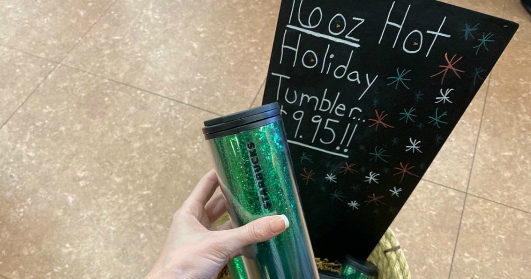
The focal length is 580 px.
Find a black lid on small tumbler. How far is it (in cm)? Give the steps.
Position in the image: (241, 121)
Endpoints: (203, 131), (280, 110)
Apparent span = √((280 - 203)² + (131 - 110)²) = 80 px
Real span ≈ 9.3 cm
Distance = focal length · real span / apparent span = 580 · 9.3 / 80 = 67.4 cm
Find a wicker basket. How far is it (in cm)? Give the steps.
Position in the image: (378, 256)
Endpoints: (225, 266), (406, 261)
Apparent span = √((406 - 225)² + (266 - 261)²) = 181 px
Real span ≈ 29.4 cm
Distance = focal length · real span / apparent span = 580 · 29.4 / 181 = 94.2 cm
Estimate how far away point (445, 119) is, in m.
0.783
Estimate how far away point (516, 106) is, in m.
1.420
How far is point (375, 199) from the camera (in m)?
0.914
